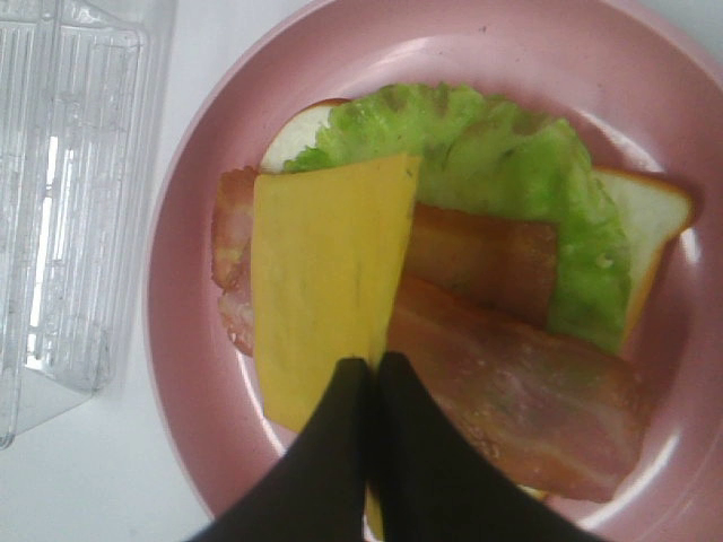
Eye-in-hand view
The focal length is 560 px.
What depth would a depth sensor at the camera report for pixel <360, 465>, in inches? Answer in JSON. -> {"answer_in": 3.3}
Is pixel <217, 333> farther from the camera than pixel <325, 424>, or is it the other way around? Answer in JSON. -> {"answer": "pixel <217, 333>"}
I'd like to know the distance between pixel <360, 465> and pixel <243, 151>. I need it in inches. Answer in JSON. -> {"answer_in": 5.8}
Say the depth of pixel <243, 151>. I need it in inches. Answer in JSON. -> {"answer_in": 8.2}
